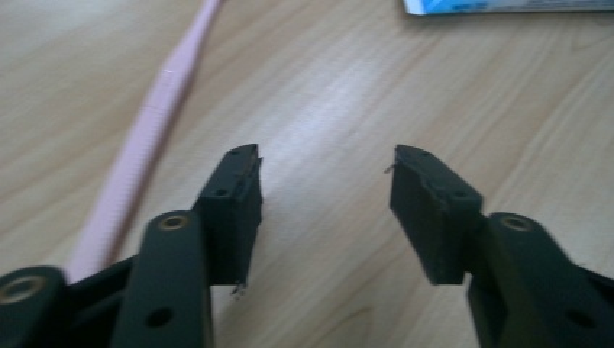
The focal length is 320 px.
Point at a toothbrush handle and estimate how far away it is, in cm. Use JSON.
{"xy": [155, 115], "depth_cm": 13.7}
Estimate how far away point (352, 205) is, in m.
0.133
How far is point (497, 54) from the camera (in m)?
0.167
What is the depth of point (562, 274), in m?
0.057
